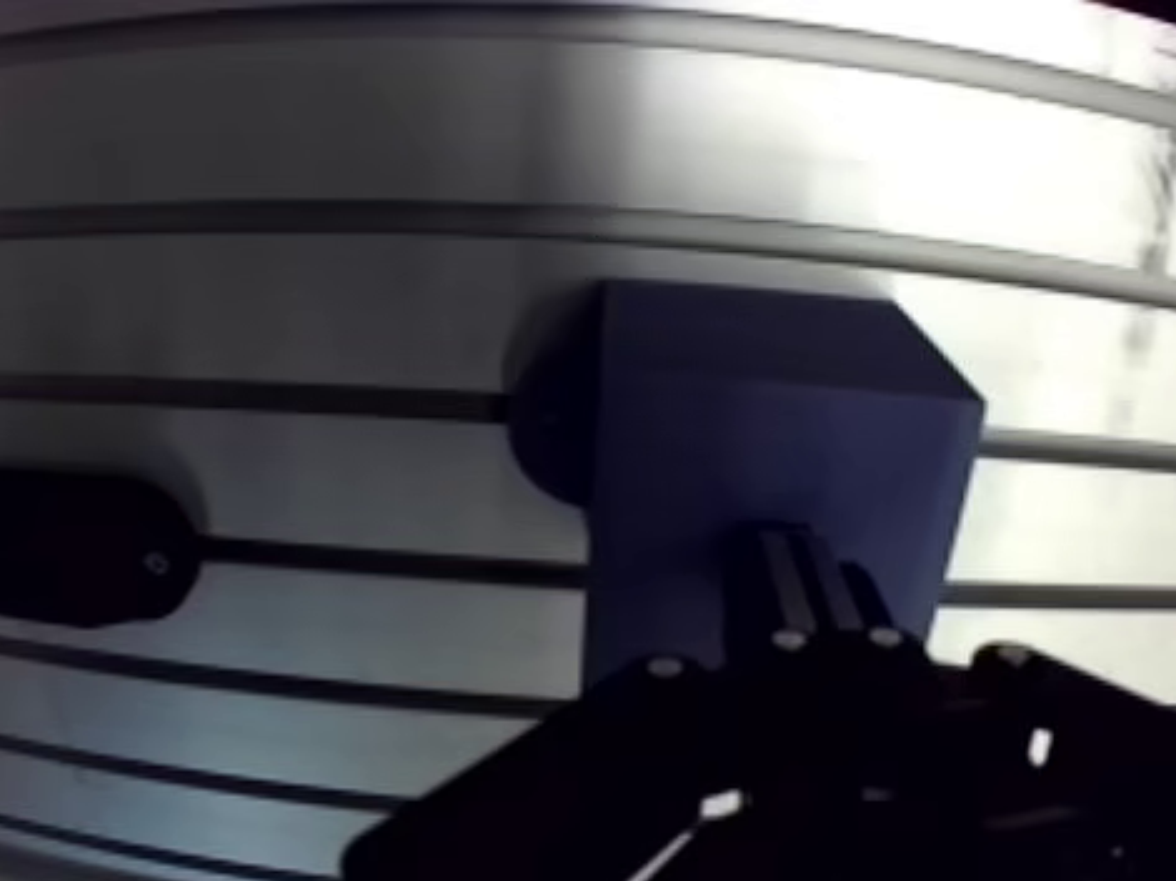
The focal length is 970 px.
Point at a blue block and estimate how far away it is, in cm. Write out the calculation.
Pixel: (789, 414)
Opposite edges: (593, 480), (963, 504)
Apparent size = √((963 - 593)² + (504 - 480)²) = 371 px
Physical size ≈ 7.3 cm
Depth = focal length × physical size / apparent size = 970 × 7.3 / 371 = 19.1 cm
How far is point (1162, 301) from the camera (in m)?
0.238
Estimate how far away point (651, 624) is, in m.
0.193
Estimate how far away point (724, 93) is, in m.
0.214
